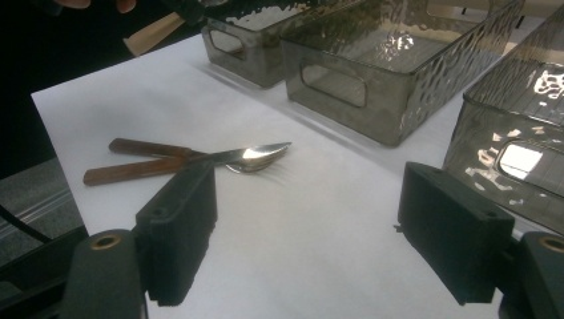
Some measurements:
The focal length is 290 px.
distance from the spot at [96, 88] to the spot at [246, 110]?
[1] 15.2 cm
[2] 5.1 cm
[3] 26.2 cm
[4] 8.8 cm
[3] 26.2 cm
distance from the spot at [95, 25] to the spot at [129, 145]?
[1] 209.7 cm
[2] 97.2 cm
[2] 97.2 cm
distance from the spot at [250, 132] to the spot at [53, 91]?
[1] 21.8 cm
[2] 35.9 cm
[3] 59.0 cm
[2] 35.9 cm
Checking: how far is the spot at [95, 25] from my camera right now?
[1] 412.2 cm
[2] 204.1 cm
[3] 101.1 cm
[3] 101.1 cm
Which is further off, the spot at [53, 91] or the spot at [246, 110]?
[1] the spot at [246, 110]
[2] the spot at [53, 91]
[2] the spot at [53, 91]
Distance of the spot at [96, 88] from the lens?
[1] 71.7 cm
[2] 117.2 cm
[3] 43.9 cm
[3] 43.9 cm
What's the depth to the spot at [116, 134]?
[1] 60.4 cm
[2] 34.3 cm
[2] 34.3 cm
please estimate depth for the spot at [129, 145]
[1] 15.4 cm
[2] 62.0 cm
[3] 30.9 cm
[3] 30.9 cm
